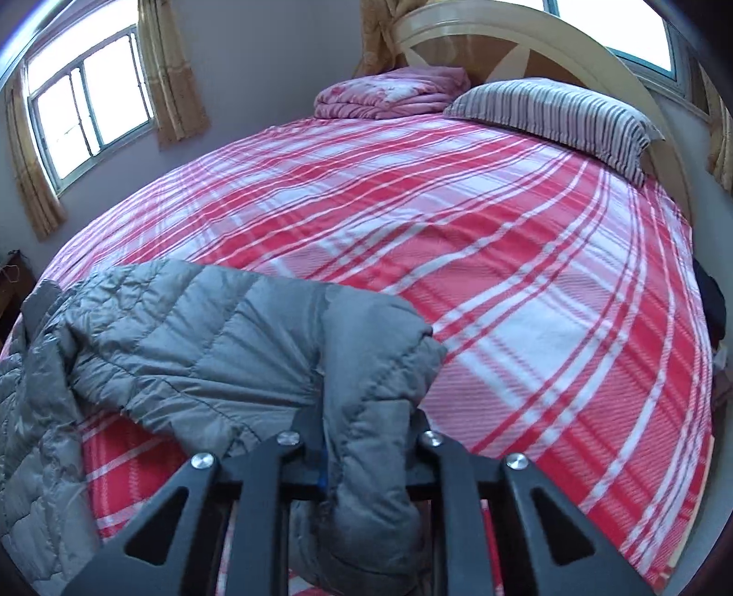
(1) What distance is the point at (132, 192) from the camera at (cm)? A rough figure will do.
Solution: About 144 centimeters from the camera.
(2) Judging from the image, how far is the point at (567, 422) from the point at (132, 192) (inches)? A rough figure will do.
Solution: 95 inches or so.
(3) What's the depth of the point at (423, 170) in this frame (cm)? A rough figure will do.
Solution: I'd say 37 centimeters.
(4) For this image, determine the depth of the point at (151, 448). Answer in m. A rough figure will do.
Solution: Its depth is about 0.12 meters.
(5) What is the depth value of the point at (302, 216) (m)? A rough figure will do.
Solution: Close to 0.31 meters.
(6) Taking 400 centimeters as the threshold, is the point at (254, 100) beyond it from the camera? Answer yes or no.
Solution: no
